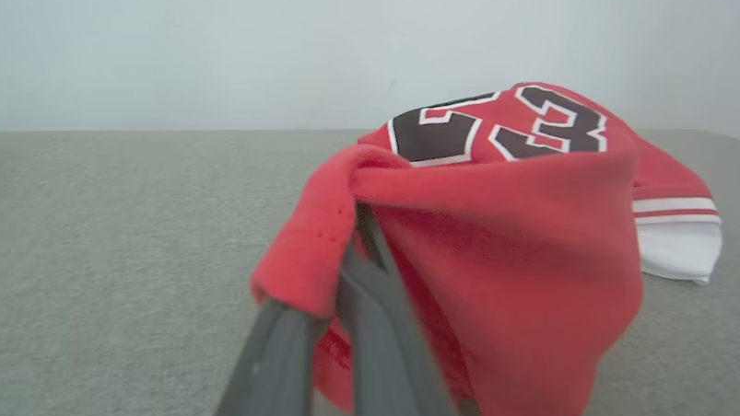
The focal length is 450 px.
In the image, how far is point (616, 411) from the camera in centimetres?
21.5

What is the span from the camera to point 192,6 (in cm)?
49.3

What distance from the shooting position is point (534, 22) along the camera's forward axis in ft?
2.058

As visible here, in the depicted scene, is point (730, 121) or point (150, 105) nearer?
point (150, 105)

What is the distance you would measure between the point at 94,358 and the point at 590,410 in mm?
226

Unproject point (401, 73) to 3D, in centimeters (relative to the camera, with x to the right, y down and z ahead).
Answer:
(4.4, -18.7, 61.0)

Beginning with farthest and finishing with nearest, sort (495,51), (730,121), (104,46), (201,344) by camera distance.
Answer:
(730,121)
(495,51)
(104,46)
(201,344)

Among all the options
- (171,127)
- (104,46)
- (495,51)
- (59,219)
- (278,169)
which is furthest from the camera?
(495,51)

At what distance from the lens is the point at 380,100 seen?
620mm

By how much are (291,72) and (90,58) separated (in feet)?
0.795

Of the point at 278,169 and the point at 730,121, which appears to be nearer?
the point at 278,169

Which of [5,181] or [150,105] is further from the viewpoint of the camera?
[150,105]

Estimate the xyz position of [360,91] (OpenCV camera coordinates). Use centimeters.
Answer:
(-1.2, -16.1, 60.7)

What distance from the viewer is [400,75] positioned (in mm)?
611

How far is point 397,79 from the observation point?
613 mm

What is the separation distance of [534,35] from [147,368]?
64.2 cm

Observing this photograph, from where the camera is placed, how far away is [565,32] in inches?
25.52

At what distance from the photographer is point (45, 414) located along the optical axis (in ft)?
0.543

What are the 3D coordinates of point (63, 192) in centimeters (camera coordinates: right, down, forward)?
(-20.9, -1.0, 28.2)

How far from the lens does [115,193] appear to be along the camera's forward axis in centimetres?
28.8

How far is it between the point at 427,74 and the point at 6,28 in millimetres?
519

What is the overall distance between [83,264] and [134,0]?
0.379m

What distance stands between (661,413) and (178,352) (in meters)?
0.228
